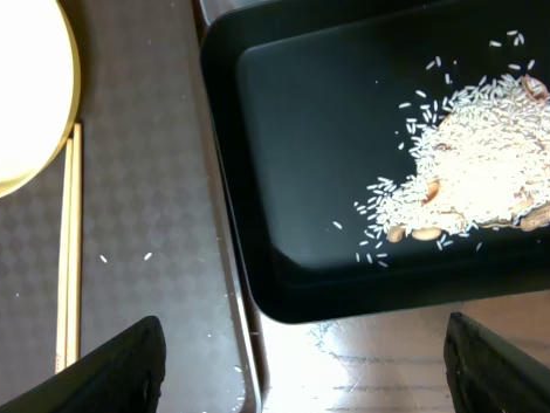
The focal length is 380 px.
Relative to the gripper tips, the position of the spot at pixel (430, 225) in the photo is higher.
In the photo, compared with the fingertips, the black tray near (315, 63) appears higher.
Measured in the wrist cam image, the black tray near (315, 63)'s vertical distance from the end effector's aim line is 2 inches up.
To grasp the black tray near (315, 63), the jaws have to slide right.
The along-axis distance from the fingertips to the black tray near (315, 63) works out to 7 inches.
